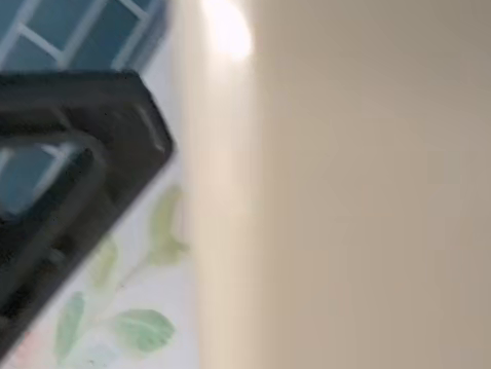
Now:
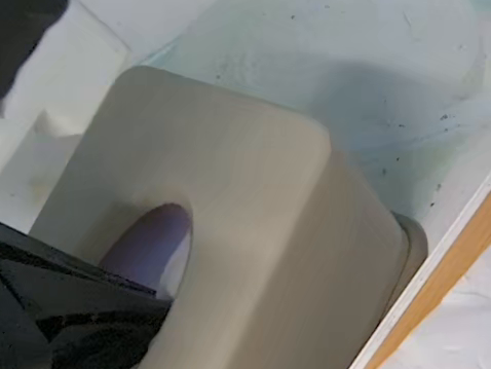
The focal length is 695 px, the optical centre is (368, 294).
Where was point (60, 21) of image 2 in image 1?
moved
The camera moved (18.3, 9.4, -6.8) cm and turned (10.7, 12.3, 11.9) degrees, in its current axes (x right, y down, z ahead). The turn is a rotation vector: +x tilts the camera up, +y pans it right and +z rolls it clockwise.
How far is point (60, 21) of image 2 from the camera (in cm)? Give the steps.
In image 1: it moved, so can't triangulate
Depth: about 15.3 cm
